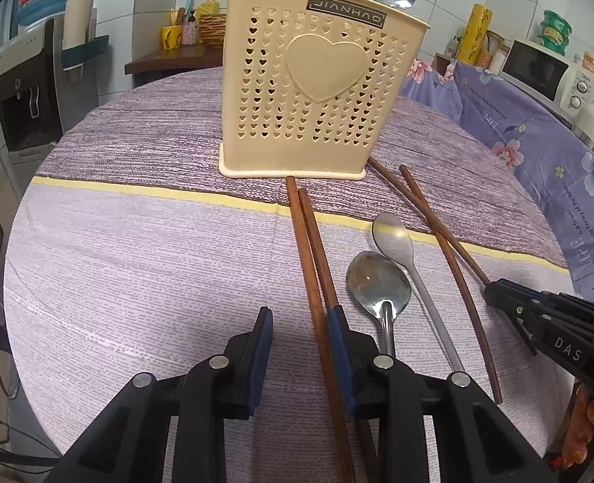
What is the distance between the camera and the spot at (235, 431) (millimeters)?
I'd estimate 88 mm.
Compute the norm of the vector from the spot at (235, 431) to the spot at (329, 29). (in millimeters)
Roughly 222 mm.
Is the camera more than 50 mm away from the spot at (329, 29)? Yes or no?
Yes
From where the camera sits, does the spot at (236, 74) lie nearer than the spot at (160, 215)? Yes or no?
Yes
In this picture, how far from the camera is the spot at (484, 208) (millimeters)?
256 mm, roughly.
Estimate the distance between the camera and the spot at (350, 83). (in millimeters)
Close to 155 mm.
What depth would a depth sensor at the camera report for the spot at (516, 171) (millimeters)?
557 mm, roughly.
